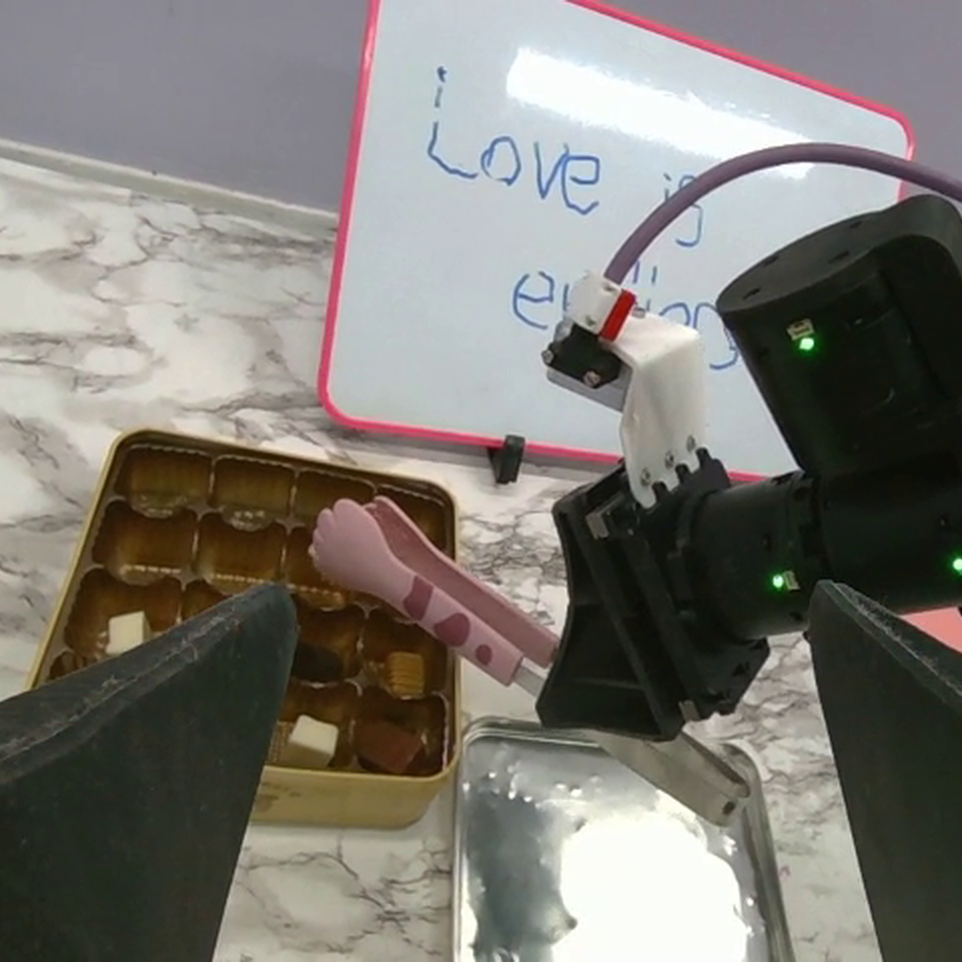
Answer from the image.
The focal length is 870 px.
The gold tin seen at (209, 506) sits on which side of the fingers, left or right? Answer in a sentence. For the gold tin seen at (209, 506), it's left.
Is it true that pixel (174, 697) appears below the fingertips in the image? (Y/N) Y.
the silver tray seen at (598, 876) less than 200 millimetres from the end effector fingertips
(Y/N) N.
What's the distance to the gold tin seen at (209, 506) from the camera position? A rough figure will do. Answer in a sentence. The camera is 465 millimetres from the gold tin seen at (209, 506).
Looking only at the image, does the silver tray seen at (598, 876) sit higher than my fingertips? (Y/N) N.
